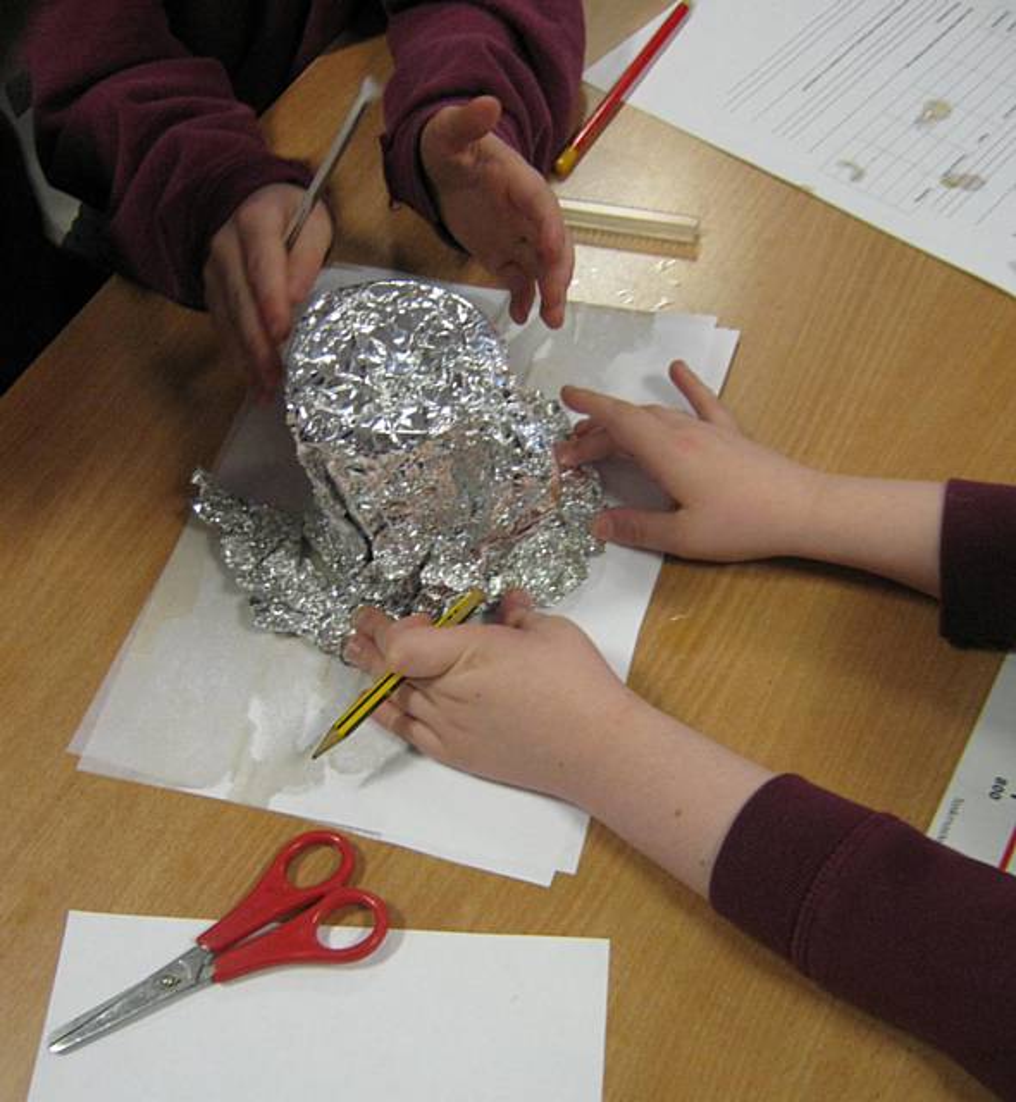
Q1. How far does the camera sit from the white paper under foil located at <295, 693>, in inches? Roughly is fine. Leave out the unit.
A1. 25

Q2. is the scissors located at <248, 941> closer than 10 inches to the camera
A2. No

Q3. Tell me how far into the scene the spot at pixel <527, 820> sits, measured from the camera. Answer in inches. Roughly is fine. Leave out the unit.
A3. 24

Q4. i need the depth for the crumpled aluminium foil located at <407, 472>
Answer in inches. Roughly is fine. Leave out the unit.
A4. 23

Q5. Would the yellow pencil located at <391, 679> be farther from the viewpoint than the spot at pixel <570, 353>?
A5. No

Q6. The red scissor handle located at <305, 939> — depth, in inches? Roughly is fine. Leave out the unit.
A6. 23

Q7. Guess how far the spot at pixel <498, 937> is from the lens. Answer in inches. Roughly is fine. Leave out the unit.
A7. 23

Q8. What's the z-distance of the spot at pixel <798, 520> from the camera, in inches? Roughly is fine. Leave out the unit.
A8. 25

